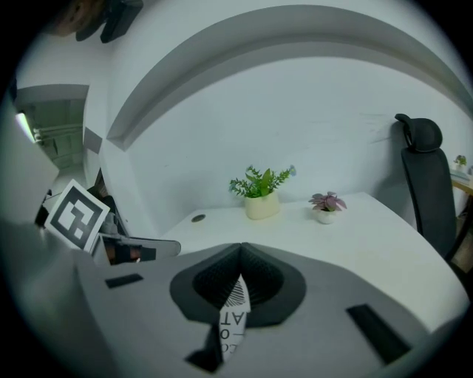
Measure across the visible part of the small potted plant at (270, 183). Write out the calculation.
Actual size ≈ 19.1 cm
Endpoints: (244, 202), (294, 167)
Size in pixels = √((294 − 244)² + (202 − 167)²) = 61 px
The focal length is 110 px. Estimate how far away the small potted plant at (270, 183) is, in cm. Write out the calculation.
Depth = focal length × actual size / size in pixels = 110 × 19.1 / 61 = 34.4 cm
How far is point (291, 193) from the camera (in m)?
0.423
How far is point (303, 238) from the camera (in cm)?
23.3
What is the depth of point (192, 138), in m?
0.481
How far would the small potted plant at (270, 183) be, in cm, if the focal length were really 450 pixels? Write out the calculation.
Depth = focal length × actual size / size in pixels = 450 × 19.1 / 61 = 140.9 cm
